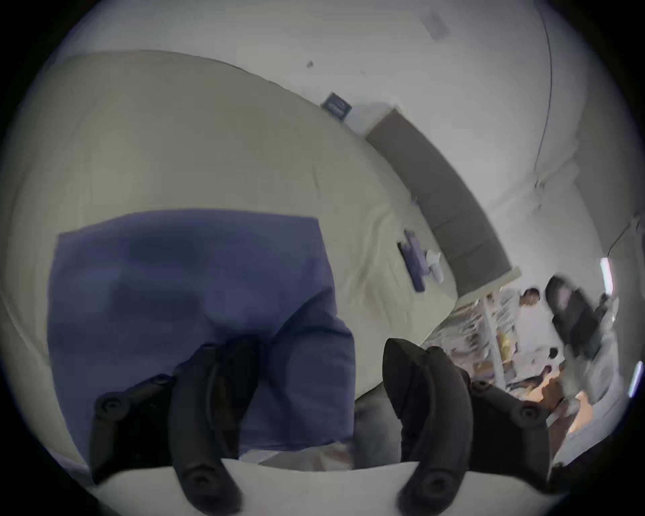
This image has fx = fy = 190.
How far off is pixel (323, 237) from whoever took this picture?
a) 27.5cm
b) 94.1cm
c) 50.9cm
a)
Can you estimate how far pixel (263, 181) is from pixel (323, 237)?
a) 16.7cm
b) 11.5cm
b)
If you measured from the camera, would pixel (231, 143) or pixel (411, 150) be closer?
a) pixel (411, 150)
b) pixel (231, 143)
b)
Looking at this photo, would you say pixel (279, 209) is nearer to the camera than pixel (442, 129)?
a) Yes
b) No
a)
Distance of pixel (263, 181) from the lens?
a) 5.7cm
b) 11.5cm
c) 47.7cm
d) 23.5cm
d)
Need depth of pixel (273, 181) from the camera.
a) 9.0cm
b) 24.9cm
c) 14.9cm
b)
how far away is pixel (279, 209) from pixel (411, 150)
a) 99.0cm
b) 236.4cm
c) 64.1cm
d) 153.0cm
a)
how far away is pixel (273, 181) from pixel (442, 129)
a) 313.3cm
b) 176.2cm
b)
